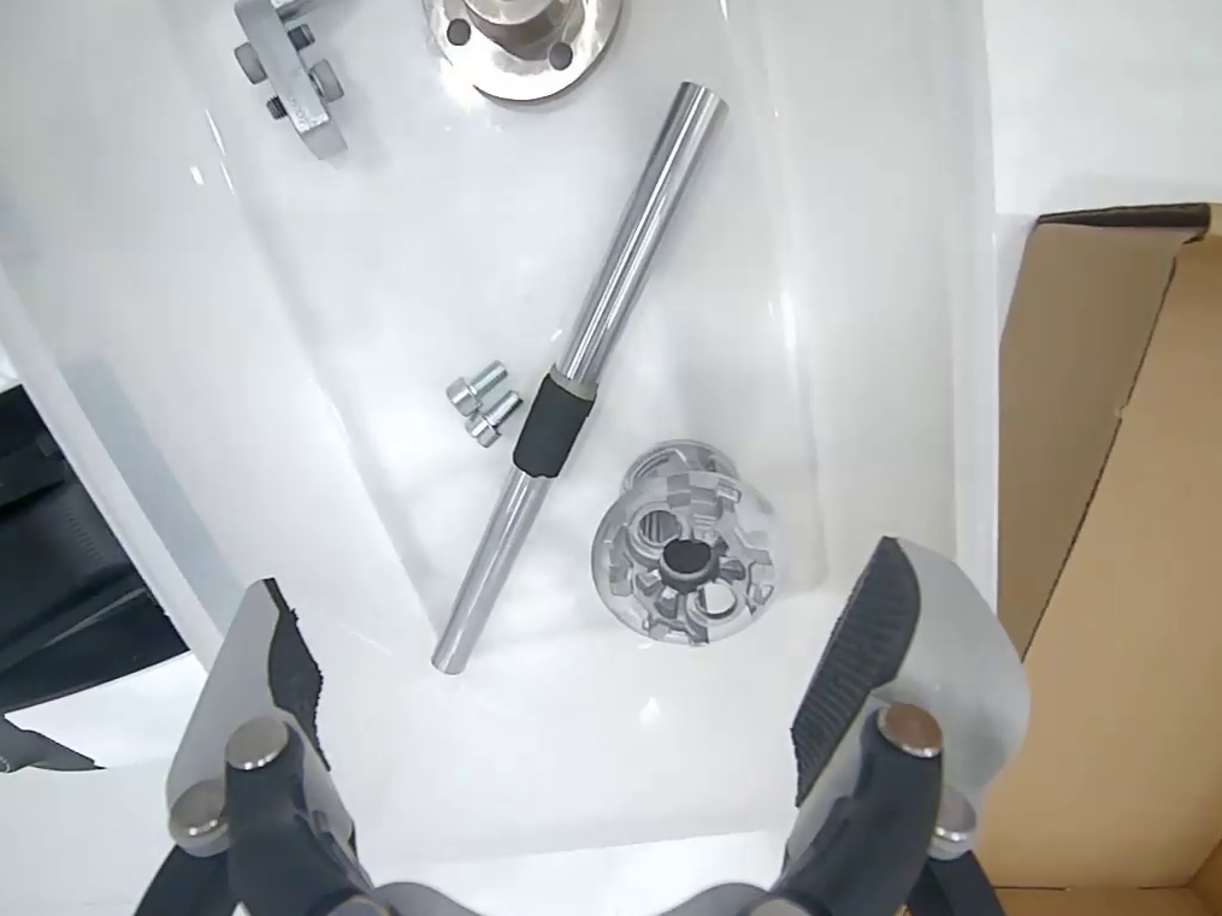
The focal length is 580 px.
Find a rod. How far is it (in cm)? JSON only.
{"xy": [558, 413], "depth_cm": 20.6}
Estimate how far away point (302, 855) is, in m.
0.068
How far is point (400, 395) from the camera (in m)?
0.221
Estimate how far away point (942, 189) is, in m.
0.180
